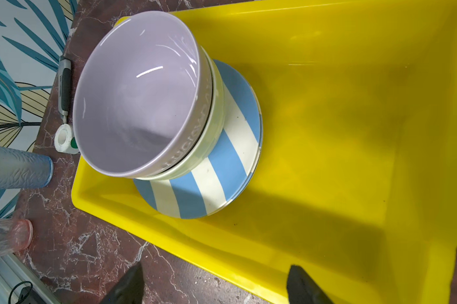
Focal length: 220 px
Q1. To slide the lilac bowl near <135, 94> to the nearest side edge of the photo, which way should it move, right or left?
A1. left

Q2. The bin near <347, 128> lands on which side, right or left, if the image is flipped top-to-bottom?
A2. right

